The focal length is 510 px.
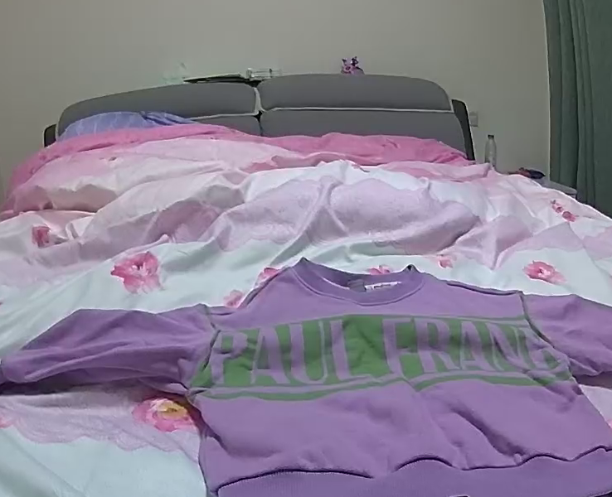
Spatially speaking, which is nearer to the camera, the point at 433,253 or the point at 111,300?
the point at 111,300

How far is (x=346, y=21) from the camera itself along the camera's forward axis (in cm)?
238.7

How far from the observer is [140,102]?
2.088 m

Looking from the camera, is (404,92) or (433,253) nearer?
(433,253)

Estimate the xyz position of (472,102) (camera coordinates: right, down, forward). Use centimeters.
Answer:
(87.8, -78.8, 251.0)

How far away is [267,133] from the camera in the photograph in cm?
214.5

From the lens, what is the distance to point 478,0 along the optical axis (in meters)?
2.362

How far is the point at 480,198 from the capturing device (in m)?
0.873

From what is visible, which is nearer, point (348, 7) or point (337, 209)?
point (337, 209)

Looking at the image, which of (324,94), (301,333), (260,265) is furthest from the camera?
(324,94)

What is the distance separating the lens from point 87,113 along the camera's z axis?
208.8cm

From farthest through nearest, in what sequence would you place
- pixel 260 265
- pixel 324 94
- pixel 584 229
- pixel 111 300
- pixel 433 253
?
pixel 324 94 > pixel 584 229 > pixel 433 253 > pixel 260 265 > pixel 111 300

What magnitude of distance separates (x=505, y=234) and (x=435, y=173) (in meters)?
0.628

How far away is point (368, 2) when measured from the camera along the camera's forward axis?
2370mm

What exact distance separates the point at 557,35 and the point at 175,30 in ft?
6.273

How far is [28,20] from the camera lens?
7.165ft

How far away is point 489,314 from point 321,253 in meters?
0.239

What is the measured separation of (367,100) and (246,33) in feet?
2.248

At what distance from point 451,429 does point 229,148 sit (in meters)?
1.022

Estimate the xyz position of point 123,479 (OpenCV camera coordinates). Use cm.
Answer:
(-12.8, 16.2, 31.7)

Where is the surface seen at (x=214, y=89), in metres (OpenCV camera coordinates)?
(-0.379, -0.719, 2.182)

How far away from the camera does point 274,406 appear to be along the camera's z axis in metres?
0.419

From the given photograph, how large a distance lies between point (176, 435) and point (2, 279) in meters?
0.512
